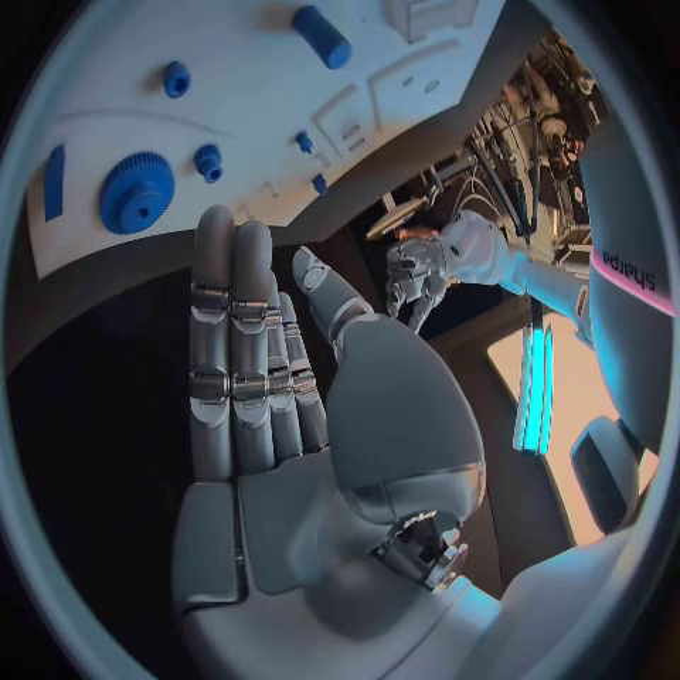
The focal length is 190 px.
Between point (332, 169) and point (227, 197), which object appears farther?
point (332, 169)

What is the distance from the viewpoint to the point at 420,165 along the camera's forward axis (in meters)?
0.453

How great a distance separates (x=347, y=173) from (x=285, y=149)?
18.5 centimetres

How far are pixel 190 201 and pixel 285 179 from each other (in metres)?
0.128

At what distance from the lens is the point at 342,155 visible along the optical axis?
0.731 ft

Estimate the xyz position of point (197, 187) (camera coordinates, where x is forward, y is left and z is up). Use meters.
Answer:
(0.129, 0.129, 0.115)

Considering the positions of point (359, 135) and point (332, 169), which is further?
point (332, 169)

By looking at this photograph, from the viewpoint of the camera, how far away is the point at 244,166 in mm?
149

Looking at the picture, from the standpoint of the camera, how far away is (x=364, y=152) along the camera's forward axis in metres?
0.252

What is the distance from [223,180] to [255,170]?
38mm

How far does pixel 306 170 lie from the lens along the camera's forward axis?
0.748 ft

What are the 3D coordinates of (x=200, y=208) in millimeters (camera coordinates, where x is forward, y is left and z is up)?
(158, 146, 114)

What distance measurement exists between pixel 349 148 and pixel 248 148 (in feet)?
0.478

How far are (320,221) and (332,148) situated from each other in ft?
1.071

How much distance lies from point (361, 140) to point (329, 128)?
0.080 meters

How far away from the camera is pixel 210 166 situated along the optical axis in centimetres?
9.9

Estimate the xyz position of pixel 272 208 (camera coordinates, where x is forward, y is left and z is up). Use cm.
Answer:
(27.2, 10.1, 17.0)

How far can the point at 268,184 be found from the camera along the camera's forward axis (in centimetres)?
20.6

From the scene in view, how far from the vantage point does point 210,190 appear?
146 millimetres

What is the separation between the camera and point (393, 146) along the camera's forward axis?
28.1 cm
